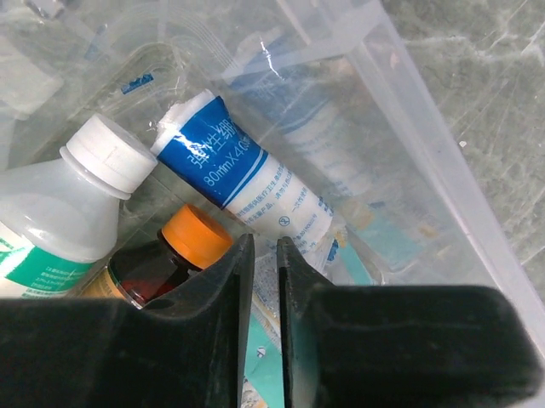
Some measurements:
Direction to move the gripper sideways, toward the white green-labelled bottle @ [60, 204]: left.
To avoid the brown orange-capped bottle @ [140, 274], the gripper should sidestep right.
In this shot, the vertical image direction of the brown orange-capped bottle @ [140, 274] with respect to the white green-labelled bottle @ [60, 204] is down.
